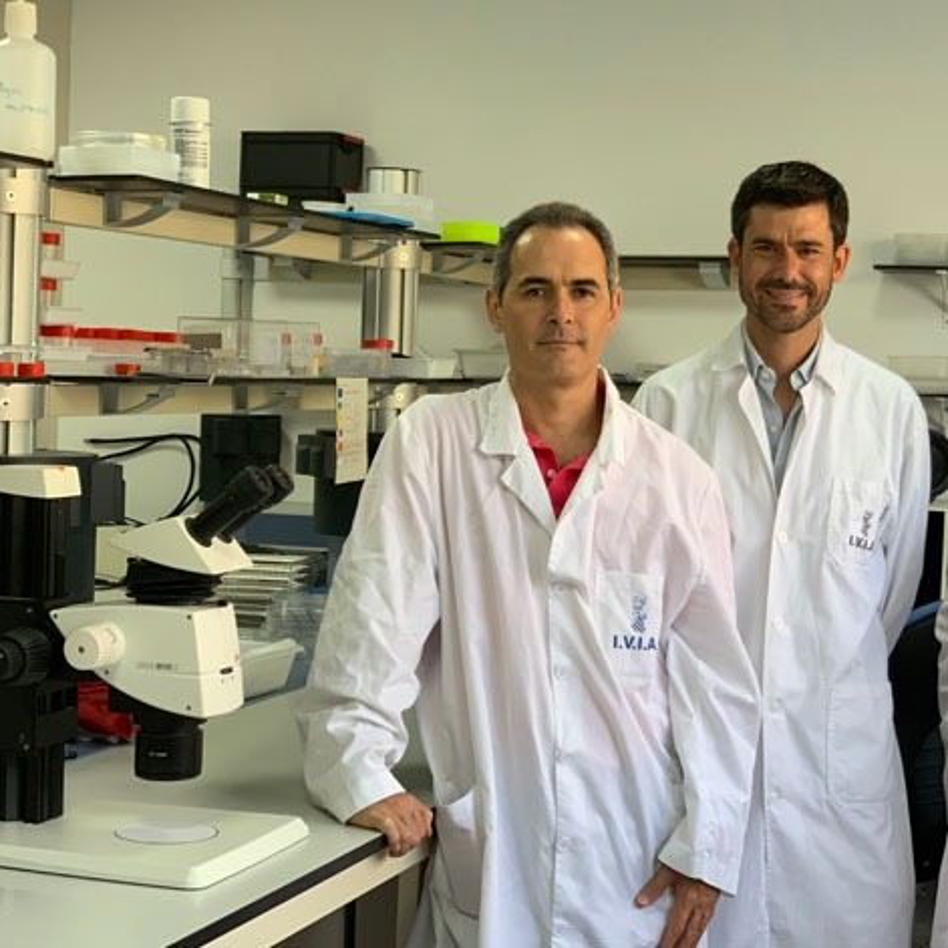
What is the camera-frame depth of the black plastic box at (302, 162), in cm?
432.0
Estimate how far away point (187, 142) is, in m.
2.779
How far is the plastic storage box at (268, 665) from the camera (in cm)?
238.9
